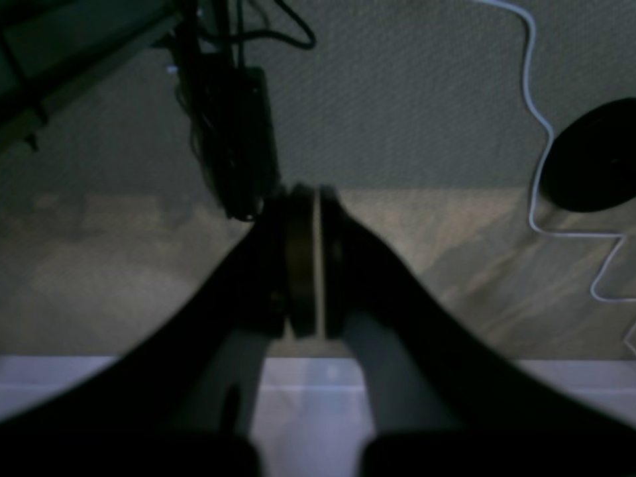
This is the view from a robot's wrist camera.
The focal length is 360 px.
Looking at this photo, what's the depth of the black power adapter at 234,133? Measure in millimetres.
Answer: Roughly 570 mm from the viewpoint.
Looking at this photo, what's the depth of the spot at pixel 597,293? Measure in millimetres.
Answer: Roughly 866 mm from the viewpoint.
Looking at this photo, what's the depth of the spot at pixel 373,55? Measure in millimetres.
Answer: Roughly 522 mm from the viewpoint.
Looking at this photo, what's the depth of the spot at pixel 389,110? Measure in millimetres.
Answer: Roughly 574 mm from the viewpoint.
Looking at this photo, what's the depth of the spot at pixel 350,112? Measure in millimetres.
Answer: Roughly 576 mm from the viewpoint.
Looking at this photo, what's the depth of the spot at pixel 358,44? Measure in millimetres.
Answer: Roughly 513 mm from the viewpoint.
